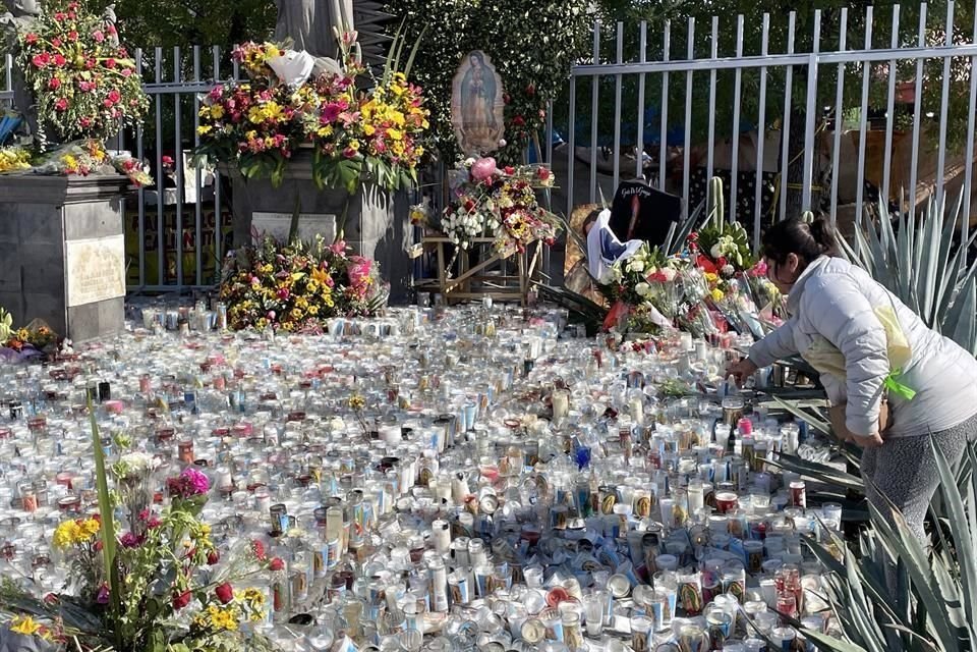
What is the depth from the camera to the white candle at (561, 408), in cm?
524.2
